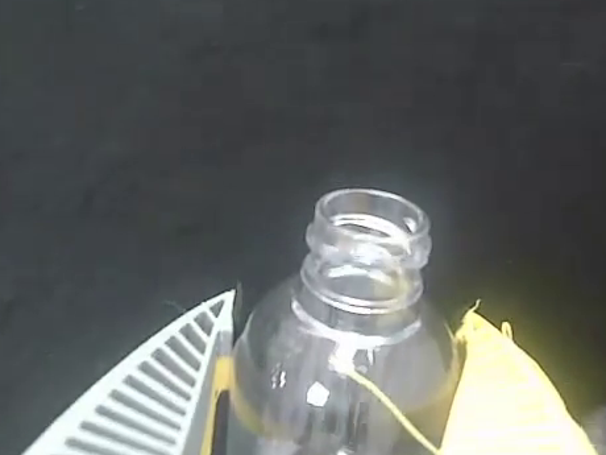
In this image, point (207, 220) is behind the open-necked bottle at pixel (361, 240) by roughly 10.3 centimeters.
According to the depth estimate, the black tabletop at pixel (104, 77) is 21.8 centimeters from the camera.
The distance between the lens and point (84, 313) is 21.3 centimeters.
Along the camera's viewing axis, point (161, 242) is 21.5 centimeters out.
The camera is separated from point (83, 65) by 21.8 centimeters.
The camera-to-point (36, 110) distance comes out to 21.7 centimeters.
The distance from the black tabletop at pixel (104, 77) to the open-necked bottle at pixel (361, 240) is 14.5 centimeters.
